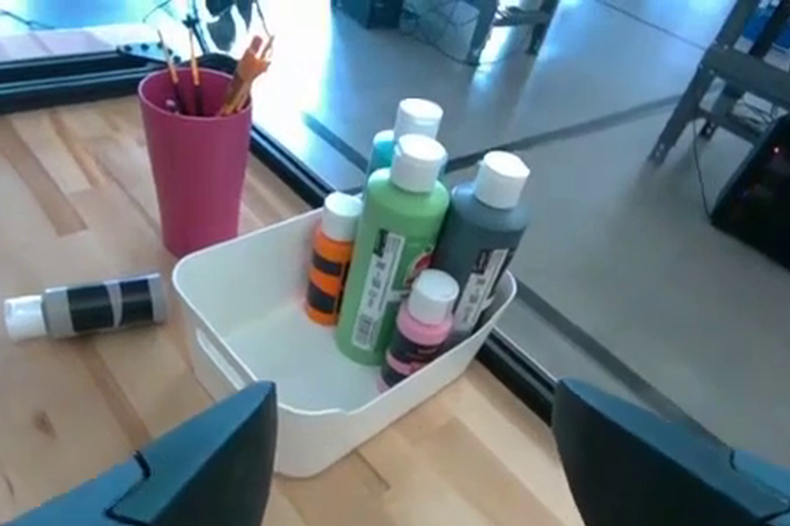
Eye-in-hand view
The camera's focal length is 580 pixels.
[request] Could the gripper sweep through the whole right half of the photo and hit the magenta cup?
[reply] no
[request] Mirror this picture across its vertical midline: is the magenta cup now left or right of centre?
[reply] right
